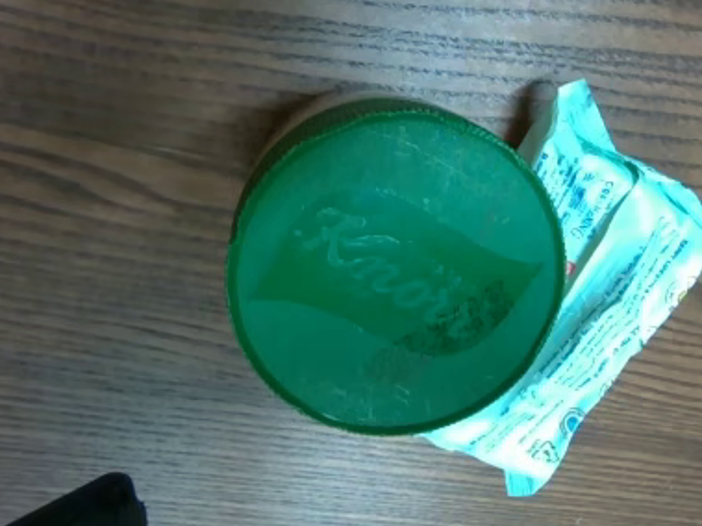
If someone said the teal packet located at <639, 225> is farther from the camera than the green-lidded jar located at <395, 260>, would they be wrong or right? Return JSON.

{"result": "right"}

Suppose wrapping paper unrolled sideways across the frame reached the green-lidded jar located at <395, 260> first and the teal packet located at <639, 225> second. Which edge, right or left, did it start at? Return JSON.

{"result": "left"}

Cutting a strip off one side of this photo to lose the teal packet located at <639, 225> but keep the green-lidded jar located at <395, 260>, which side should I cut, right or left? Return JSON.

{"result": "right"}

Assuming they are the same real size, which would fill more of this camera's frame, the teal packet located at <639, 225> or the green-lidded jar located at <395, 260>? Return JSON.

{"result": "the green-lidded jar"}

